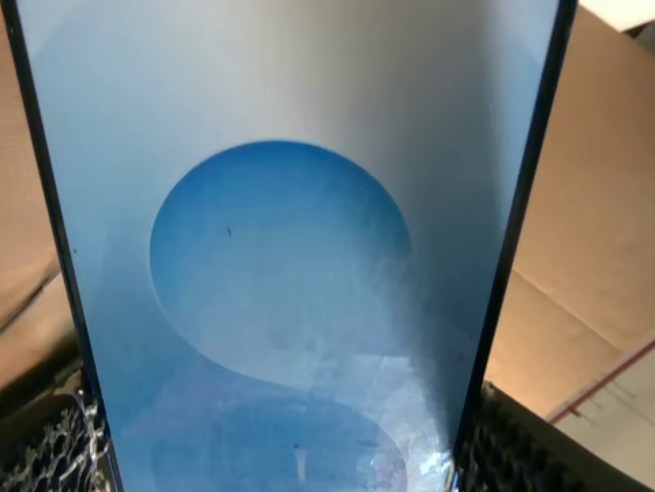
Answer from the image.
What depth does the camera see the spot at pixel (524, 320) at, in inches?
about 35.7 in
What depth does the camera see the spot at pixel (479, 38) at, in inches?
about 2.5 in
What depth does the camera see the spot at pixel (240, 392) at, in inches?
about 3.4 in
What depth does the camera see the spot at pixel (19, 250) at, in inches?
about 11.2 in
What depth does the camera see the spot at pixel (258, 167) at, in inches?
about 2.8 in
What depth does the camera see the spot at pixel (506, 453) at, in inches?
about 3.3 in
